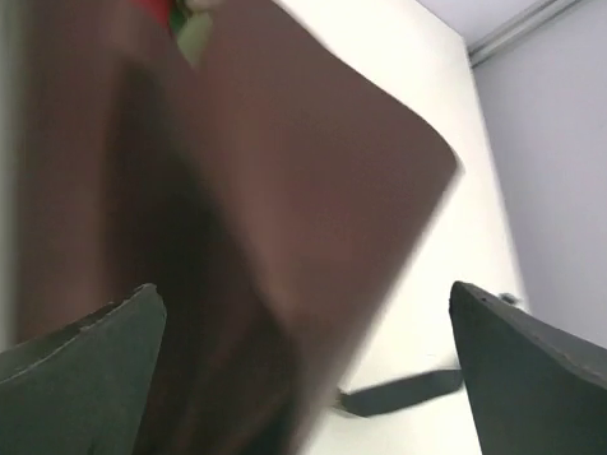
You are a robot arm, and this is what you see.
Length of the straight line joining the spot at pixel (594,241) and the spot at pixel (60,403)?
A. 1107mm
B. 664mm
B. 664mm
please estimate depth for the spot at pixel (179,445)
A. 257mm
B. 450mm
A. 257mm
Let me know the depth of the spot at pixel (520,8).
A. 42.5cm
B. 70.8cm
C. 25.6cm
B. 70.8cm
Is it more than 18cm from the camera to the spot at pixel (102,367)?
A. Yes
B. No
B. No
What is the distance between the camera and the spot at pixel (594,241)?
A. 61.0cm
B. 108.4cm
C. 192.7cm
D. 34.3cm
A. 61.0cm
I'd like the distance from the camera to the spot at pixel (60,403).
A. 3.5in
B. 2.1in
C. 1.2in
A. 3.5in
